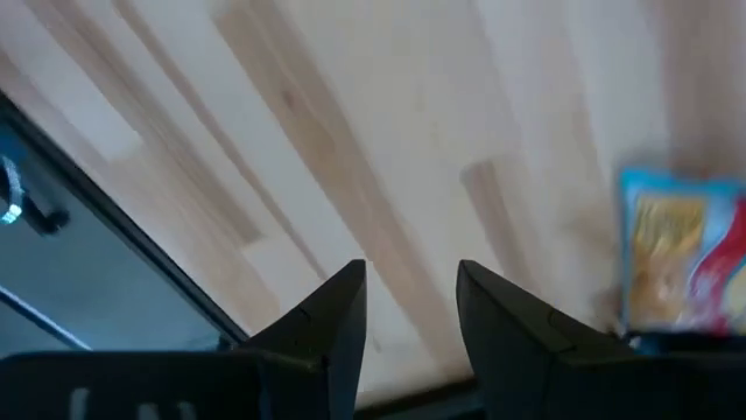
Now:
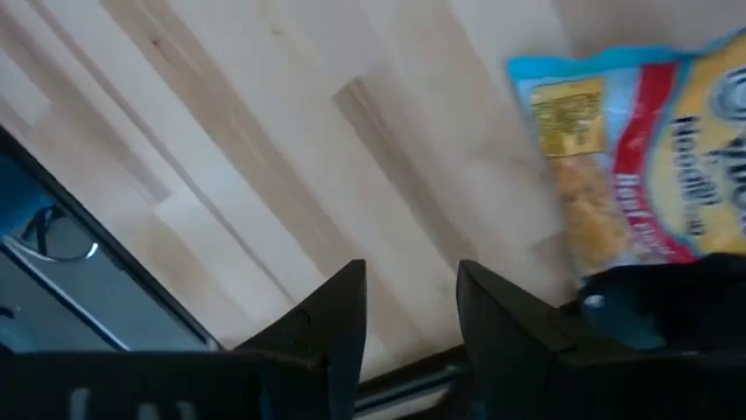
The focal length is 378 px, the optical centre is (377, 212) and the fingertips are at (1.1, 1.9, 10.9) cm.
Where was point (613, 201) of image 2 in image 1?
[687, 290]
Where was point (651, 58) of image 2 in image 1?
[743, 194]
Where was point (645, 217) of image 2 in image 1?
[709, 303]
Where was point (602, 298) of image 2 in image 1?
[640, 339]
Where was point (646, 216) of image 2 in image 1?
[711, 302]
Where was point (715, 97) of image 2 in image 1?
out of view
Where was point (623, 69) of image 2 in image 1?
[722, 198]
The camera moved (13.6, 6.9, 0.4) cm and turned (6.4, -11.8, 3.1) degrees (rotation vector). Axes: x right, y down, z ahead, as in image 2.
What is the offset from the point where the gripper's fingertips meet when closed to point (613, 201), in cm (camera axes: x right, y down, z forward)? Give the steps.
Match in image 1: (687, 290)
Lens distortion: small
With the camera's turn undone = (687, 290) rotated by (-6.4, 11.8, -3.1) degrees = (868, 336)
Parallax in x = 868 - 613 = 255 px
Pixels from centre = 868 - 377 = 491 px
Depth = (focal length * move right - pixels from centre * move ahead) / parallax = (378 * 13.6 - 491 * 0.4) / 255 = (5140.8 - 196.4) / 255 = 4944.4 / 255 = 19.4 cm
Right of the camera = (x - centre x) * depth / focal length = (613 - 377) * 19.4 / 378 = 12.1 cm
Down from the camera = (y - centre y) * depth / focal length = (201 - 212) * 19.4 / 378 = -0.6 cm
Offset = (right, down, depth) - fingertips = (12.1, -0.6, 19.4) - (1.1, 1.9, 10.9) = (11.0, -2.5, 8.5) cm
Is that point where the fingertips would close? no
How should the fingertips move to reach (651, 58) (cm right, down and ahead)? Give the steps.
Match in image 1: (743, 194)
Lens distortion: small
With the camera's turn undone = (743, 194) rotated by (-6.4, 11.8, -3.1) degrees = (932, 210)
Parallax in x = 932 - 651 = 281 px
Pixels from centre = 932 - 377 = 555 px
Depth = (focal length * move right - pixels from centre * move ahead) / parallax = (378 * 13.6 - 555 * 0.4) / 281 = (5140.8 - 222) / 281 = 4918.8 / 281 = 17.5 cm
Right of the camera = (x - centre x) * depth / focal length = (651 - 377) * 17.5 / 378 = 12.7 cm
Down from the camera = (y - centre y) * depth / focal length = (58 - 212) * 17.5 / 378 = -7.1 cm
Offset = (right, down, depth) - fingertips = (12.7, -7.1, 17.5) - (1.1, 1.9, 10.9) = (11.6, -9.0, 6.6) cm
Is that point where the fingertips would close? no
